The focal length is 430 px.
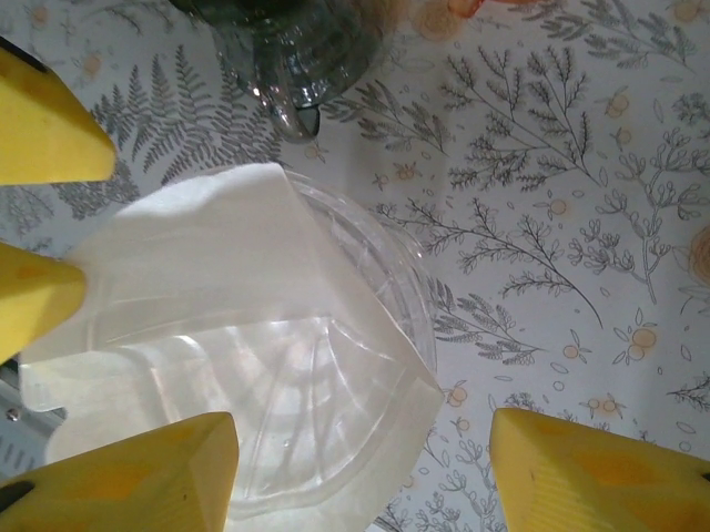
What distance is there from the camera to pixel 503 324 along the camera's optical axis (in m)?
0.272

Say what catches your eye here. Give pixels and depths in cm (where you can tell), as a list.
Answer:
- dripper [406, 299]
- filter [211, 276]: 13.0 cm

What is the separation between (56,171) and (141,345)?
0.074m

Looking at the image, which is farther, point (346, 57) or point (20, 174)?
point (346, 57)

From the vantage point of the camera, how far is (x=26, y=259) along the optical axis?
4.03 inches

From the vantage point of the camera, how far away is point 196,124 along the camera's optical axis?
0.302 metres

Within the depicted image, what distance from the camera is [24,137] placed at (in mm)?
140

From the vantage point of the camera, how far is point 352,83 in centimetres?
26.4

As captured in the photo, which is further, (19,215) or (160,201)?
(19,215)

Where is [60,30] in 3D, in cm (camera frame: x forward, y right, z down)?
(31.7, -22.1, -17.4)

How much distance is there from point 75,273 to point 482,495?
272mm

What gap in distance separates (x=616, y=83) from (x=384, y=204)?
15.5cm

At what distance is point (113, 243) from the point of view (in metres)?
0.117

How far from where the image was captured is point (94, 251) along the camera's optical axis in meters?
0.116

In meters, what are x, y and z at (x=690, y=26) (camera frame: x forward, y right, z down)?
(0.246, 0.191, -0.137)

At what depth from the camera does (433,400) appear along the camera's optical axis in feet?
0.360

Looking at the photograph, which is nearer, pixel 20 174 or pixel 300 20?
pixel 20 174

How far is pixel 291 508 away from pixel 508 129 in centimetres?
23.8
